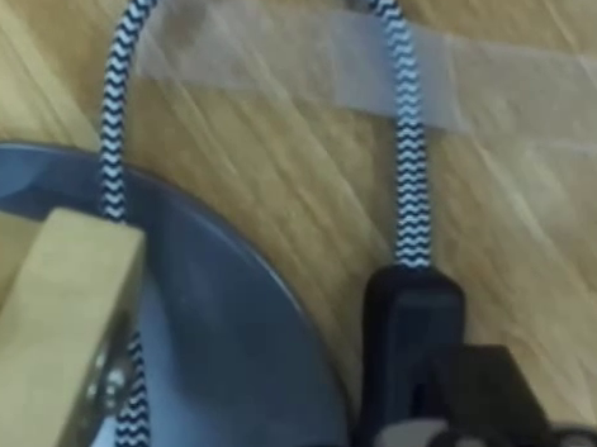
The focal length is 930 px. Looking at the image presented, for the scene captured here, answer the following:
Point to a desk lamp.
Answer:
[14,433]

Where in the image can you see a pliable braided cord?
(410,153)

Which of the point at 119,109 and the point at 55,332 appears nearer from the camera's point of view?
the point at 55,332

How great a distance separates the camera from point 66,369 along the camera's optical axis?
125 mm

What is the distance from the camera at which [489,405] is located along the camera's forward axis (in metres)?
0.140

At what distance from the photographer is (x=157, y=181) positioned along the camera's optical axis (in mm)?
191

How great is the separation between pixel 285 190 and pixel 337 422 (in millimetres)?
51

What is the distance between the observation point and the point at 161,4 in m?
0.190

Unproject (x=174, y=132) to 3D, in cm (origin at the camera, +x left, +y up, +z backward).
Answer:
(2.6, 1.9, -19.5)

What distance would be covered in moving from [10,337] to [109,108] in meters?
0.061

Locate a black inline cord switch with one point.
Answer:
(412, 323)

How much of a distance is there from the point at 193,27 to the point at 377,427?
0.089 metres

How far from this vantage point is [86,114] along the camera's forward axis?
195mm

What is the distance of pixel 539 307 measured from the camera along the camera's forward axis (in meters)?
0.198

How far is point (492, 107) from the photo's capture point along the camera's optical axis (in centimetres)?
19.1

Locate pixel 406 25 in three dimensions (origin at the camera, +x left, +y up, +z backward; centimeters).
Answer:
(-2.1, 3.9, -18.6)

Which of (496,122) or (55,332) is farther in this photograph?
(496,122)

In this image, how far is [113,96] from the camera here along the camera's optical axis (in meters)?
0.175

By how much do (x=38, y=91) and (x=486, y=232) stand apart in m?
0.097

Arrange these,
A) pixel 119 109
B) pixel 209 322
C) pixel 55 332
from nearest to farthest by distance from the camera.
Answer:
pixel 55 332
pixel 119 109
pixel 209 322
